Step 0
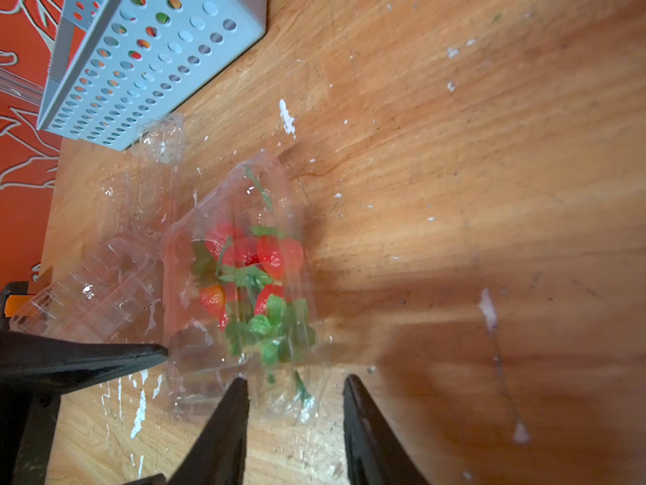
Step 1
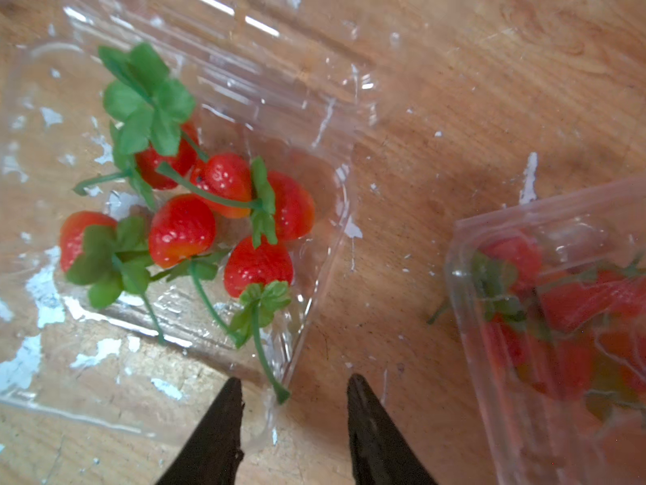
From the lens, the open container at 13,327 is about 102 millimeters away.
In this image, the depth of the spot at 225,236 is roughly 117 millimeters.
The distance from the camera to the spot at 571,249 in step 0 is 87 millimeters.
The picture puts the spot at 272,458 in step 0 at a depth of 133 millimeters.
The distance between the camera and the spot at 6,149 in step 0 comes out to 551 millimeters.
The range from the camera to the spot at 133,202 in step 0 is 276 millimeters.
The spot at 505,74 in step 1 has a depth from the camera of 142 millimeters.
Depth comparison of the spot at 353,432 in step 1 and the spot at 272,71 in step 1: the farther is the spot at 272,71 in step 1.
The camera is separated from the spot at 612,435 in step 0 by 78 millimeters.
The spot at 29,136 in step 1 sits 104 millimeters from the camera.
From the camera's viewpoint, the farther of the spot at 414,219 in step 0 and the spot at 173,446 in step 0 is the spot at 173,446 in step 0.
